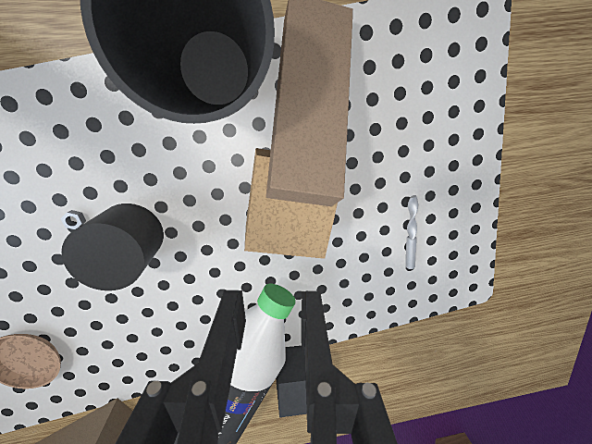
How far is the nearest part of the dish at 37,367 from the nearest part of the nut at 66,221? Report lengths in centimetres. 11.0
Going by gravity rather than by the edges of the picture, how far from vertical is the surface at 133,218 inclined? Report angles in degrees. 0
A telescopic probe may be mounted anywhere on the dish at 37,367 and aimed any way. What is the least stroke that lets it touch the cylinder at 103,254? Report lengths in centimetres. 10.2
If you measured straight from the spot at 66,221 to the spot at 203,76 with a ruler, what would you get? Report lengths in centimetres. 15.5
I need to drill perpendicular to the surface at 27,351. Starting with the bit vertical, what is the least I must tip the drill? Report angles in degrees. 0
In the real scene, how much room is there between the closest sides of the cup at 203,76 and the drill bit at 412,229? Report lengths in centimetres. 16.3
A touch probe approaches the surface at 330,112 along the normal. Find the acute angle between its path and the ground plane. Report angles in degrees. 60
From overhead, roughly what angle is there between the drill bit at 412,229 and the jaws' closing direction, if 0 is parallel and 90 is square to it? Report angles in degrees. 83
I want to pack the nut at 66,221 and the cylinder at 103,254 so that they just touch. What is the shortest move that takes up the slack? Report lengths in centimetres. 0.8
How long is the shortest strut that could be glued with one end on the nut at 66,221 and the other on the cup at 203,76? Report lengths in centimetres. 12.6
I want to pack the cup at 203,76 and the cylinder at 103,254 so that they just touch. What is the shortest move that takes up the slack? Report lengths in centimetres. 8.9
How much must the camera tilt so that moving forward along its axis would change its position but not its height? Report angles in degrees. 69
